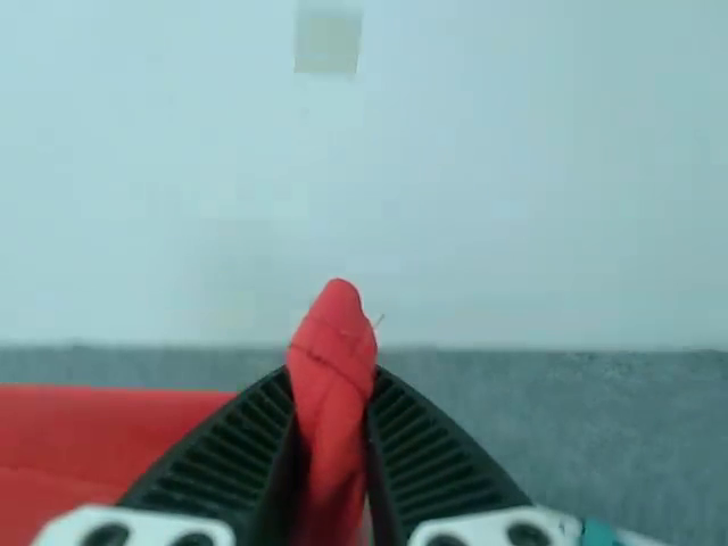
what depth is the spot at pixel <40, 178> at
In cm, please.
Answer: 51.9 centimetres
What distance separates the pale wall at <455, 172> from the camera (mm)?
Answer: 527 millimetres
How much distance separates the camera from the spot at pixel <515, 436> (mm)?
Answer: 510 millimetres
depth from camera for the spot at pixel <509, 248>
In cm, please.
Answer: 58.1 centimetres
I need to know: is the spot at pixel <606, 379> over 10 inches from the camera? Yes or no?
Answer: yes
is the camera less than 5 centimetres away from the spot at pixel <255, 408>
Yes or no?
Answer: no
